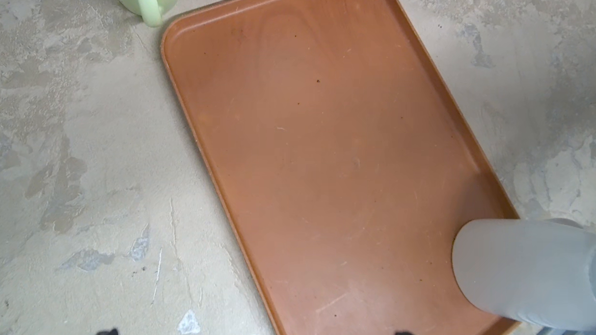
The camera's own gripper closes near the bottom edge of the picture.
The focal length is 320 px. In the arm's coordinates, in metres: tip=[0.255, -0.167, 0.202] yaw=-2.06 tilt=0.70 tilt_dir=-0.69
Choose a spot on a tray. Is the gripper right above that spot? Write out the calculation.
Tray: at (353, 175)
Going straight down, the gripper lands at: (214, 250)
Gap right in the image ≈ 0.133 m
Gap up in the image ≈ 0.063 m
Image right, in the arm's axes = (cos(yaw), sin(yaw)) = (cos(-2.06), sin(-2.06)) = (-0.470, -0.883)
Image up, in the arm's axes = (-sin(yaw), cos(yaw)) = (0.883, -0.470)
Move = gap right × image right + gap up × image up = 0.133 × (-0.470, -0.883) + 0.063 × (0.883, -0.470) = (-0.007, -0.147) m
Goal = tip + move = (0.255, -0.167) + (-0.007, -0.147) = (0.248, -0.314) m
Length of the move = √((-0.007)² + (-0.147)²) = 0.147 m
Lined up (within 0.02 m)? 0.147 ≥ 0.02, so no
